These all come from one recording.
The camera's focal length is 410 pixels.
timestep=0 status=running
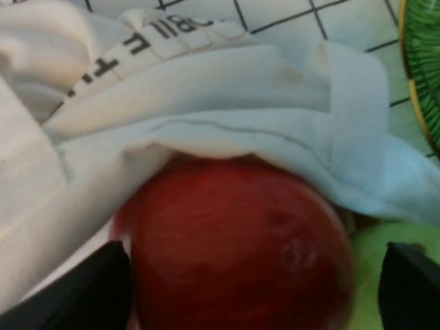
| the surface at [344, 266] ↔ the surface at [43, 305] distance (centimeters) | 8.0 |
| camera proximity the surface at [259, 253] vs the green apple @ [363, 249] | surface at [259, 253] |
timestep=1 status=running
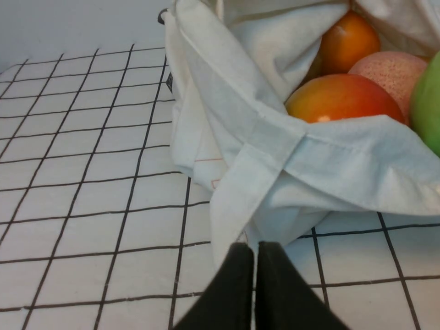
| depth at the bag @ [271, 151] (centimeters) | 19.9 |
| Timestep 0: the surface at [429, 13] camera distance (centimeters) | 26.5 |
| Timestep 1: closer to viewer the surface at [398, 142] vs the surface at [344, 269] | surface at [398, 142] |
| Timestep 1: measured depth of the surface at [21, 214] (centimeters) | 34.1 |
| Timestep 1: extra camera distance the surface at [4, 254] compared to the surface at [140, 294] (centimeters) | 4.3 |
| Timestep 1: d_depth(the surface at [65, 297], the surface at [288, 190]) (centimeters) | 6.8 |
